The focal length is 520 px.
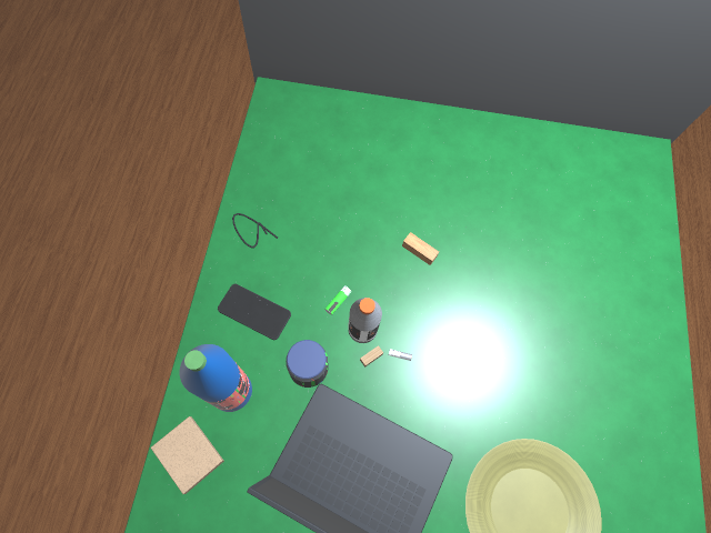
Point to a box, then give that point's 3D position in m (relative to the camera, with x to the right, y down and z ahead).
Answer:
(187, 454), at (-0.332, 0.372, 1.022)

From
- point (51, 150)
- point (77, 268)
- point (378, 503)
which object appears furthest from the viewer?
point (51, 150)

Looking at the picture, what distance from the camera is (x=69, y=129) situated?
2305 mm

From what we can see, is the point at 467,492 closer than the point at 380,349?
Yes

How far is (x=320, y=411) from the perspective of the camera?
3.515ft

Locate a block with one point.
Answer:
(420, 249)

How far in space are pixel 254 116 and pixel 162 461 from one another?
0.858 metres

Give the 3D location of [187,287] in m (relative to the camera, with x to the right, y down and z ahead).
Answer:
(-0.666, 0.081, 2.050)

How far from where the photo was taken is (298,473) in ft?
3.360

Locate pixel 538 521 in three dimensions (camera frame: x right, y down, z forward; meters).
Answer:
(0.359, 0.501, 1.017)

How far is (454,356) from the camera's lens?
1.138 metres

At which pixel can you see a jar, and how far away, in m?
[307,363], 1.025 m

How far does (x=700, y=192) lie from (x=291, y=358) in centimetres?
216.2

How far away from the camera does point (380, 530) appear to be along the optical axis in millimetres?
992

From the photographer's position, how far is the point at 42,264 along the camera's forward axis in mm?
2061

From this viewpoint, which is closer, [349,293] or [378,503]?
[378,503]

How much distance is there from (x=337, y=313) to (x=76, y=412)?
1255 mm

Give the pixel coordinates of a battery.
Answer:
[338,300]

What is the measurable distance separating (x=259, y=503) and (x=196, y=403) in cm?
23.9

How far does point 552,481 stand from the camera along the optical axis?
3.429 feet

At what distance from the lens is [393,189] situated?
1291 millimetres
